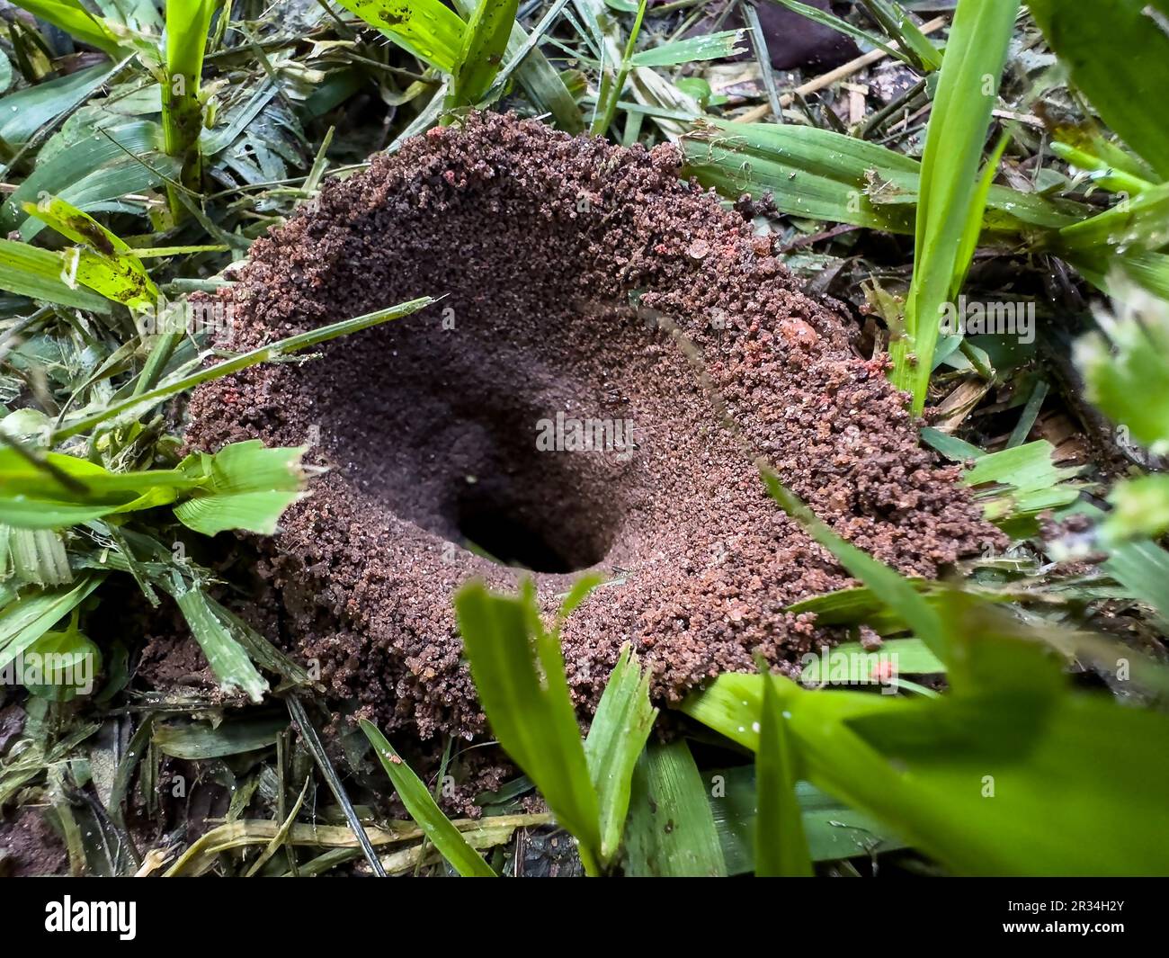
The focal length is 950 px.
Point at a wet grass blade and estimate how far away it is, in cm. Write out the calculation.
Pixel: (841, 178)
Opposite edges: (682, 147), (1075, 220)
Apparent size = √((1075 - 682)² + (220 - 147)²) = 400 px
Real size ≈ 5.5 cm
Distance = focal length × real size / apparent size = 950 × 5.5 / 400 = 13.1 cm
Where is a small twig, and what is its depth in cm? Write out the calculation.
Pixel: (334, 783)
Opposite edges: (290, 696), (381, 876)
Apparent size = √((381 - 290)² + (876 - 696)²) = 202 px
Real size ≈ 2.3 cm
Distance = focal length × real size / apparent size = 950 × 2.3 / 202 = 10.8 cm
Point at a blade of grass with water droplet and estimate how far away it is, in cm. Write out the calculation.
Pixel: (427, 810)
Opposite edges: (361, 720), (478, 877)
Apparent size = √((478 - 361)² + (877 - 720)²) = 196 px
Real size ≈ 2.1 cm
Distance = focal length × real size / apparent size = 950 × 2.1 / 196 = 10.2 cm
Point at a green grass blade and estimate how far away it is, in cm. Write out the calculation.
Pixel: (242, 362)
Opposite edges: (53, 436), (428, 296)
Apparent size = √((428 - 53)² + (436 - 296)²) = 400 px
Real size ≈ 4.4 cm
Distance = focal length × real size / apparent size = 950 × 4.4 / 400 = 10.4 cm
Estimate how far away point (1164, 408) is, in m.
0.075
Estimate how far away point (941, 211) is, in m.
0.116
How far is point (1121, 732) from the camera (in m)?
0.070
